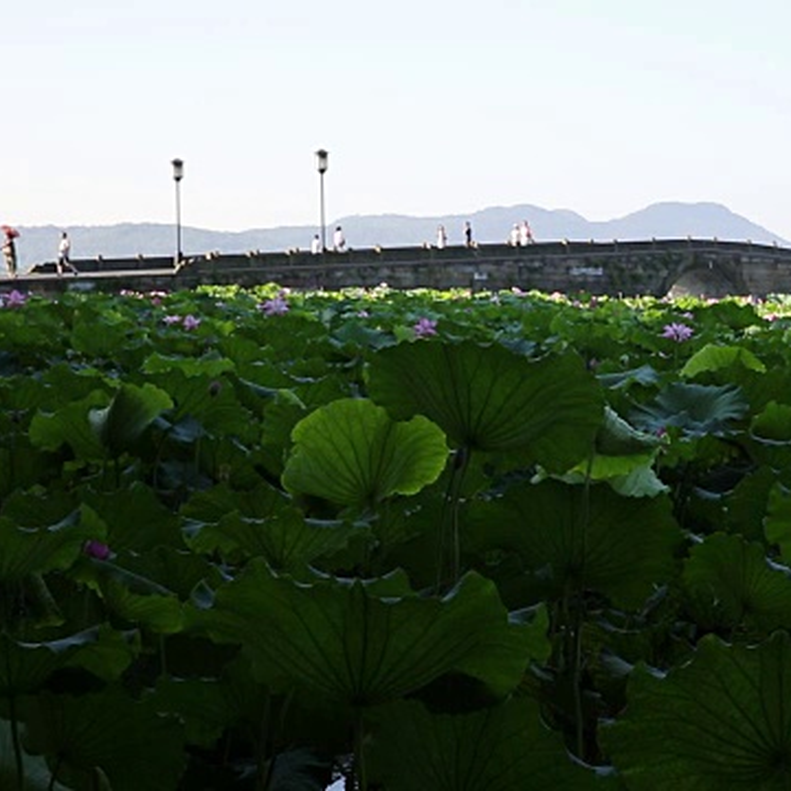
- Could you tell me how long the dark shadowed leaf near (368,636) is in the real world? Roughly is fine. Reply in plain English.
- End to end, the dark shadowed leaf near (368,636) spans about 0.5 metres.
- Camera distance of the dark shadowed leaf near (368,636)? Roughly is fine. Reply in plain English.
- The dark shadowed leaf near (368,636) appears at a camera distance of 3.2 metres.
